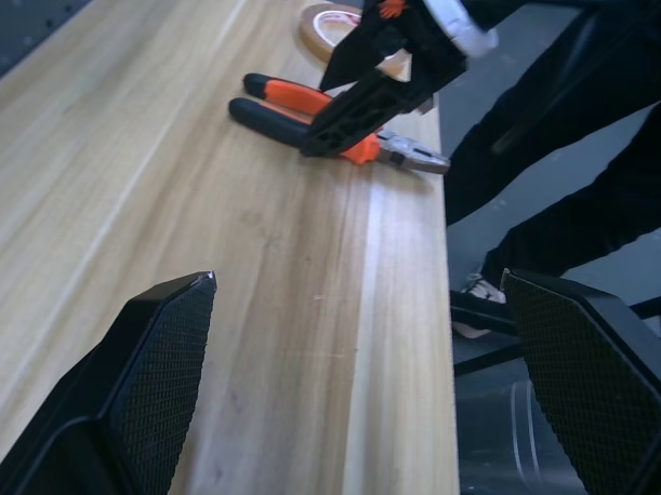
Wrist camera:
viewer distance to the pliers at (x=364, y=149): 11 inches
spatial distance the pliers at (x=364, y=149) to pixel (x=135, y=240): 6 inches
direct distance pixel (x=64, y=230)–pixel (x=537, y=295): 8 inches
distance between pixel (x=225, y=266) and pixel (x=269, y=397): 3 inches
